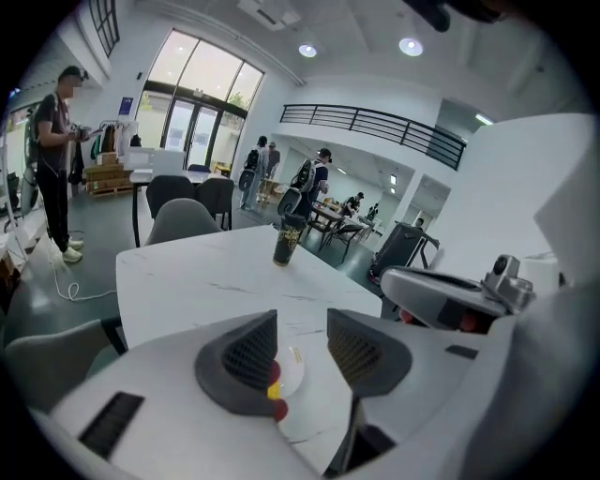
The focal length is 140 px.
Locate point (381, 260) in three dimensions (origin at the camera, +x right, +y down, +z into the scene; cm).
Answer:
(126.8, 31.7, 205.4)

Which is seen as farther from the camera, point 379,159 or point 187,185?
point 379,159

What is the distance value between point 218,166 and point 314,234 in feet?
14.28

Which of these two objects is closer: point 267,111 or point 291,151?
point 267,111

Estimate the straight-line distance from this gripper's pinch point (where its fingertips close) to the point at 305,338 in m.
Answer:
0.26

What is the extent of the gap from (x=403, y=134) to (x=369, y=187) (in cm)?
284.6

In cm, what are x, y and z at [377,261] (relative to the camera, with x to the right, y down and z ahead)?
(126.2, 34.6, 216.1)

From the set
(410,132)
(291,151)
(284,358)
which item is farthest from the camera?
(291,151)

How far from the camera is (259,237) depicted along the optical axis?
64.0 centimetres

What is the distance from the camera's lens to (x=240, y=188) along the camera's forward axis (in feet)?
8.65

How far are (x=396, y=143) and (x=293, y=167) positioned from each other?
457.4 centimetres

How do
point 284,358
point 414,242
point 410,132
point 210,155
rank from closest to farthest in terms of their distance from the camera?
point 284,358 < point 414,242 < point 410,132 < point 210,155

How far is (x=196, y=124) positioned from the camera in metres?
3.02

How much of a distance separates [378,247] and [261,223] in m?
2.83

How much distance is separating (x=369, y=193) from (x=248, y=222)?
5.04m

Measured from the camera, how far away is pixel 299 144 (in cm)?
531.5

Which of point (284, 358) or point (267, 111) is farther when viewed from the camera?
point (267, 111)

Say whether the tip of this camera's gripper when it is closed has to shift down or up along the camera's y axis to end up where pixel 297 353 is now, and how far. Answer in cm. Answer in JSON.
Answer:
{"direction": "down", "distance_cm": 19.2}

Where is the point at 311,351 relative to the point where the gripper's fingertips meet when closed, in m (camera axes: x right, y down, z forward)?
(0.017, 0.201, 0.165)

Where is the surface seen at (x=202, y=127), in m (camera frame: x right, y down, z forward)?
(-3.109, -3.605, 3.239)

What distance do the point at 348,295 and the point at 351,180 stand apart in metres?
6.21

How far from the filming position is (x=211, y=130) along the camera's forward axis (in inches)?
138.14

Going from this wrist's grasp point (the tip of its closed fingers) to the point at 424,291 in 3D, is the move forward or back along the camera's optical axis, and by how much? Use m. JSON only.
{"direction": "back", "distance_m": 0.030}

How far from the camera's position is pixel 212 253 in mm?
433

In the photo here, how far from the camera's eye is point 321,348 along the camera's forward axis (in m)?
0.29

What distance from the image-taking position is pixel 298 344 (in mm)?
281

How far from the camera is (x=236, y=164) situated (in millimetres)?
4537
